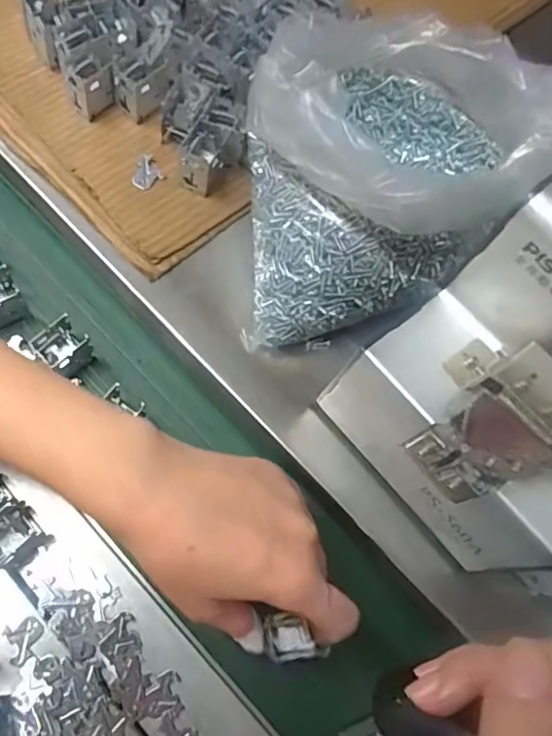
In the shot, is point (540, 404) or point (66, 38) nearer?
point (540, 404)

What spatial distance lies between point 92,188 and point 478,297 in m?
0.237

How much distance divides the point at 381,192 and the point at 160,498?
0.573 feet

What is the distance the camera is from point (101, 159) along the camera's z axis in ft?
1.177

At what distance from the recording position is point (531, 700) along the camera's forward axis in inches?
5.49

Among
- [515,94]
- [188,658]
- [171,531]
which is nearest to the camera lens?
[171,531]

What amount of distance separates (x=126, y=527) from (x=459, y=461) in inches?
5.89

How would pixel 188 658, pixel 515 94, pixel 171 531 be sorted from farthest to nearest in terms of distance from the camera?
pixel 515 94 > pixel 188 658 > pixel 171 531

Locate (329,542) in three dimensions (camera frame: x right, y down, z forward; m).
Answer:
(0.032, 0.113, 0.353)

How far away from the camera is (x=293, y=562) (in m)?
0.245

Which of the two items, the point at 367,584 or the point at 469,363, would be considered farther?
the point at 367,584

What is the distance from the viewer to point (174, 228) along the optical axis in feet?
1.152

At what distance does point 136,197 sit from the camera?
13.99 inches

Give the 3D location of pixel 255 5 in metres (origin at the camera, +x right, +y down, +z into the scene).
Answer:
(-0.018, -0.249, 0.403)

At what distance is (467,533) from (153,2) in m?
0.387

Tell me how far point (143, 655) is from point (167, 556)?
0.328 ft

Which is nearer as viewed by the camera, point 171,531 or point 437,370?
point 171,531

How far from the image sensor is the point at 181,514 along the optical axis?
0.227 meters

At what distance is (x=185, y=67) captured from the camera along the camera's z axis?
0.365 meters

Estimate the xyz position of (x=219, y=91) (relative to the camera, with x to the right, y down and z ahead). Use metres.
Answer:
(-0.039, -0.175, 0.363)

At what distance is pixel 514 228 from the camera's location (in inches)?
9.27

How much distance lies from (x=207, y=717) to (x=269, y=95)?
1.076ft

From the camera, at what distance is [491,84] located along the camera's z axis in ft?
1.118
